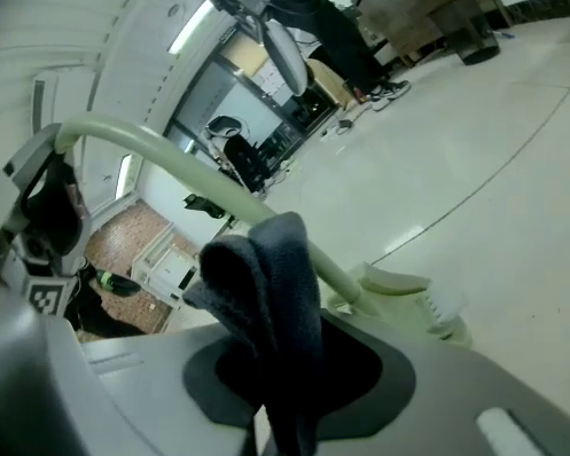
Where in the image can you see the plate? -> No plate in view, so I can't say.
Who's closer to the camera, the point at 176,136 or the pale green toilet brush seen at 157,156? -> The pale green toilet brush seen at 157,156 is nearer the lens.
